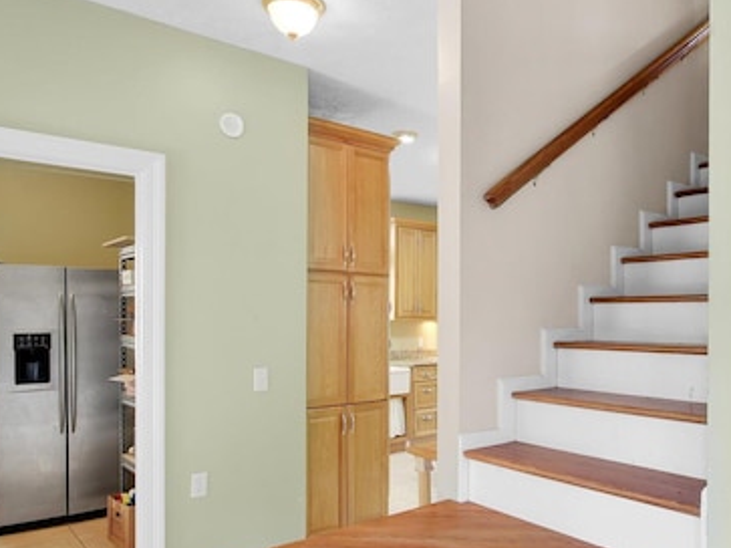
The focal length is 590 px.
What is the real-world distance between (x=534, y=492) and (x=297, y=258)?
199 cm

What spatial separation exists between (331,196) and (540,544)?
2524mm

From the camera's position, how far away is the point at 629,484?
1.54 meters

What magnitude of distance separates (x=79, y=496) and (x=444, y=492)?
11.5 feet

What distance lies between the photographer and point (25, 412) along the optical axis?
4.47 m

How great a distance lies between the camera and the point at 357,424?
3661 millimetres

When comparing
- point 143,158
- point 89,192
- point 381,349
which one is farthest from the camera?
point 89,192

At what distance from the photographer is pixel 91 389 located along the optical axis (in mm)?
4637

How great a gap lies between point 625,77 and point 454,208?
52.2 inches

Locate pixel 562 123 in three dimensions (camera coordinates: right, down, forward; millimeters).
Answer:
(832, -623, 2428)

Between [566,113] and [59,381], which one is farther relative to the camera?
[59,381]

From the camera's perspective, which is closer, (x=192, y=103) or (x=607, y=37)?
(x=607, y=37)

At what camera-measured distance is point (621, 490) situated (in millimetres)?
1498

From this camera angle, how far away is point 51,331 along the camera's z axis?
457cm

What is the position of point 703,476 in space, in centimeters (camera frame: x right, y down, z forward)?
(100, 60, 157)

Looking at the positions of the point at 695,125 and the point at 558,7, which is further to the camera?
the point at 695,125

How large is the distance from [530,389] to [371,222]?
1.90 m

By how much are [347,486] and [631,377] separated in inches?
82.7

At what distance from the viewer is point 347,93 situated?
3.80 meters

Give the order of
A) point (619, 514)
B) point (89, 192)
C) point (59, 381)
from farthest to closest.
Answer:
1. point (89, 192)
2. point (59, 381)
3. point (619, 514)

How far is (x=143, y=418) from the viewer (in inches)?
114

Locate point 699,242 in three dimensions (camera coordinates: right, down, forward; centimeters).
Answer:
(155, -15, 255)

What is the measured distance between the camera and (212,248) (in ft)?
10.2
